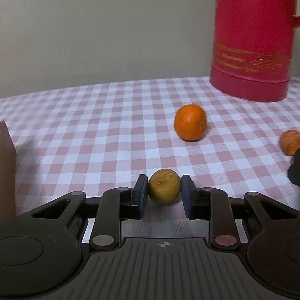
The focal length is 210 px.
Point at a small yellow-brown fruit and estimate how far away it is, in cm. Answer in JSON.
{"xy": [164, 182], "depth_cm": 12.9}
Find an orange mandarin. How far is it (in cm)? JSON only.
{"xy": [189, 122], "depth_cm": 21.2}
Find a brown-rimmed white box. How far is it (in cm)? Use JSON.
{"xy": [4, 157], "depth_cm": 16.0}
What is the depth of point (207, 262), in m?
0.05
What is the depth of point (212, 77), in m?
0.36
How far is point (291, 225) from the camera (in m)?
0.06
